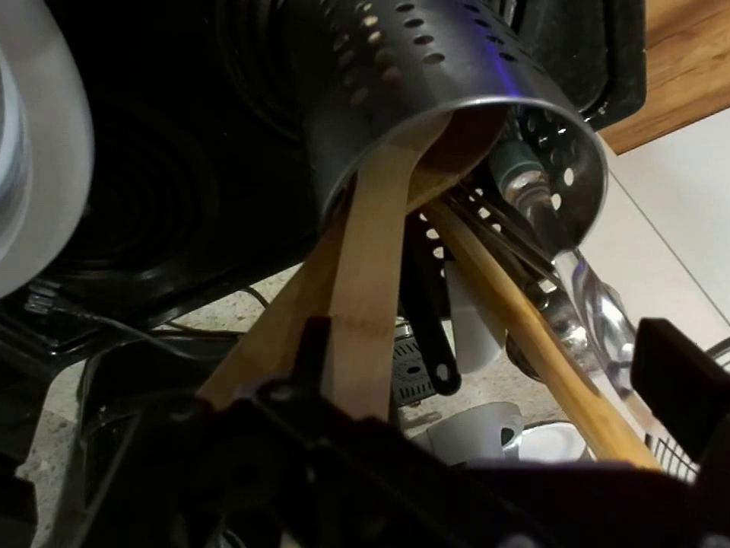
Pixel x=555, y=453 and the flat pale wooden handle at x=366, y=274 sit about 38 inches from each other.
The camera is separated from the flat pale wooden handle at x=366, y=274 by 7 inches.
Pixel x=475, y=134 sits 11 inches from the camera.
